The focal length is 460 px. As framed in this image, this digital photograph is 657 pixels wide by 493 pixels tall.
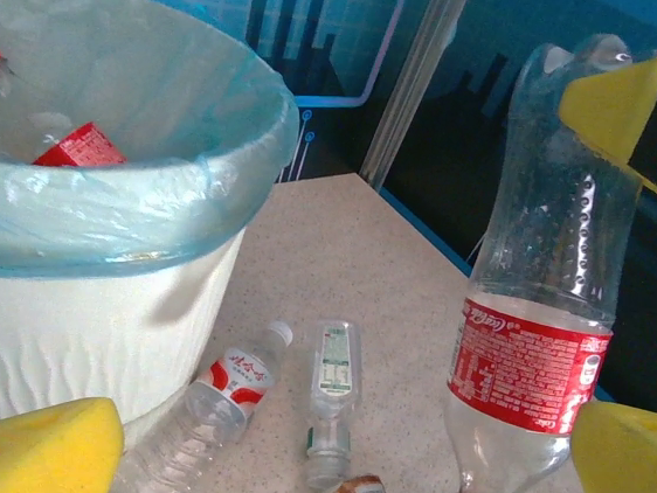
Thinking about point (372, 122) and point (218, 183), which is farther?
point (372, 122)

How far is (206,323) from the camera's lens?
34.4 cm

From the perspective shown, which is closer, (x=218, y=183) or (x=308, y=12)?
(x=218, y=183)

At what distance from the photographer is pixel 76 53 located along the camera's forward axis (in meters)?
0.367

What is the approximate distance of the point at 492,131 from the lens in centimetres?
70.7

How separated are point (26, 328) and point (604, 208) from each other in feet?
0.911

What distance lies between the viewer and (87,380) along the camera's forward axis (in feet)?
0.927

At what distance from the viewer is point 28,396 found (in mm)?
280

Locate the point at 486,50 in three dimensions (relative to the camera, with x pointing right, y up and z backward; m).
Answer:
(0.240, 0.296, -0.688)

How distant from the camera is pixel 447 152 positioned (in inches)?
30.56

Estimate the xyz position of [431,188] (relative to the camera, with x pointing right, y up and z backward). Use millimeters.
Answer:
(186, 104, -817)

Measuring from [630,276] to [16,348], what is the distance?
671mm

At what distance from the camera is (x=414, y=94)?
2.573 feet

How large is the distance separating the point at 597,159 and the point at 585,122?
1.9cm

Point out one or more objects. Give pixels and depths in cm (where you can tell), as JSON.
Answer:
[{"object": "smaller clear bottle", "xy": [332, 400]}, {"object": "white-and-red-labelled bottle", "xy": [215, 405], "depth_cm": 38.4}, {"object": "clear red-labelled bottle", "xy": [528, 370]}]

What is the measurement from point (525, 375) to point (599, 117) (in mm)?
105

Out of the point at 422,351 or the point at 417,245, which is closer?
the point at 422,351

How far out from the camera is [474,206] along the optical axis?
75.9 centimetres
